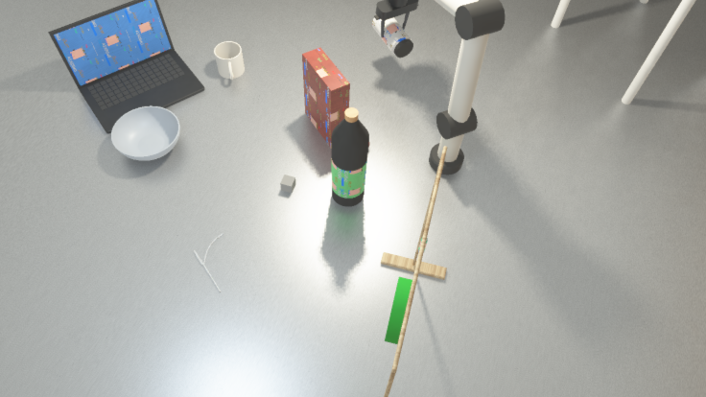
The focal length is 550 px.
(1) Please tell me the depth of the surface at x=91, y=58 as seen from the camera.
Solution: 5.3 ft.
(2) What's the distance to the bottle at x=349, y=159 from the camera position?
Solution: 4.2 ft.
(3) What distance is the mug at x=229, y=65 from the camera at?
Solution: 5.4 ft.
